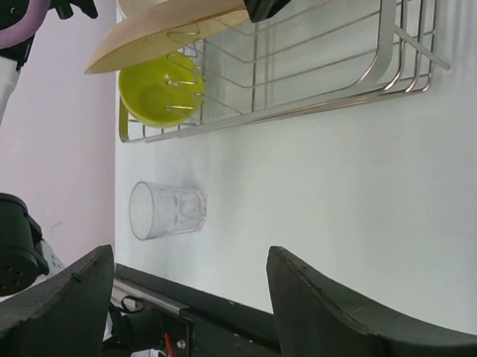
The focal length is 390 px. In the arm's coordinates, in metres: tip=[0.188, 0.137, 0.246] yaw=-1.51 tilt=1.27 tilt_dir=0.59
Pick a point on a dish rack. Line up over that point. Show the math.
Dish rack: pixel (352, 43)
Going straight down, the gripper lands at: (475, 240)
Gap right in the picture ≈ -0.083 m
Gap up in the picture ≈ 0.178 m
Picture right, in the arm's axes = (cos(yaw), sin(yaw)) = (cos(-1.51), sin(-1.51)) = (0.061, -0.998)
Picture up, in the arm's axes = (-sin(yaw), cos(yaw)) = (0.998, 0.061)
Move = gap right × picture right + gap up × picture up = -0.083 × (0.061, -0.998) + 0.178 × (0.998, 0.061) = (0.173, 0.094) m
Goal = tip + move = (0.188, 0.137) + (0.173, 0.094) = (0.361, 0.231) m
Length of the move = √(0.173² + 0.094²) = 0.197 m
Already lined up (within 0.02 m)? 0.197 ≥ 0.02, so no
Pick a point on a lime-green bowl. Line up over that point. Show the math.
Lime-green bowl: pixel (161, 90)
Going straight down, the gripper lands at: (475, 240)
Gap right in the picture ≈ -0.330 m
Gap up in the picture ≈ 0.201 m
Picture right, in the arm's axes = (cos(yaw), sin(yaw)) = (cos(-1.51), sin(-1.51)) = (0.061, -0.998)
Picture up, in the arm's axes = (-sin(yaw), cos(yaw)) = (0.998, 0.061)
Move = gap right × picture right + gap up × picture up = -0.330 × (0.061, -0.998) + 0.201 × (0.998, 0.061) = (0.180, 0.342) m
Goal = tip + move = (0.188, 0.137) + (0.180, 0.342) = (0.368, 0.479) m
Length of the move = √(0.180² + 0.342²) = 0.386 m
Already lined up (within 0.02 m)? 0.386 ≥ 0.02, so no
